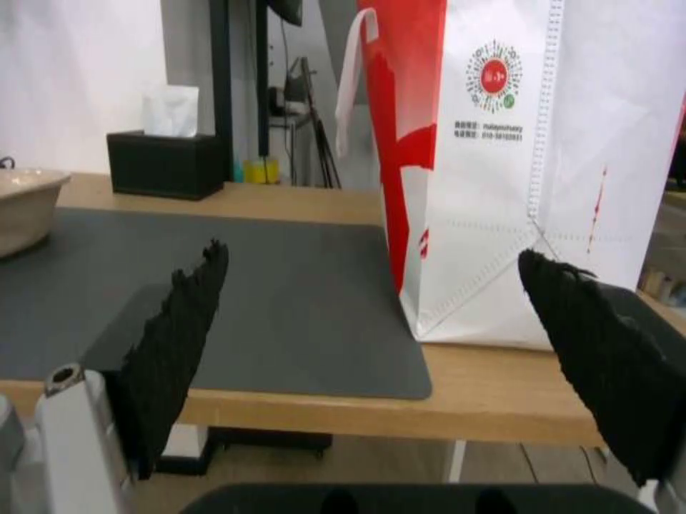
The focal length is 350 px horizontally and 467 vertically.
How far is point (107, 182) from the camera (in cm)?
83.0
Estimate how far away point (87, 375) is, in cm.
7.1
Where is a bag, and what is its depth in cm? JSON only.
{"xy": [525, 116], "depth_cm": 30.3}
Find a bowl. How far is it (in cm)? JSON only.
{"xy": [29, 191], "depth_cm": 45.6}
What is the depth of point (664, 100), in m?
0.28
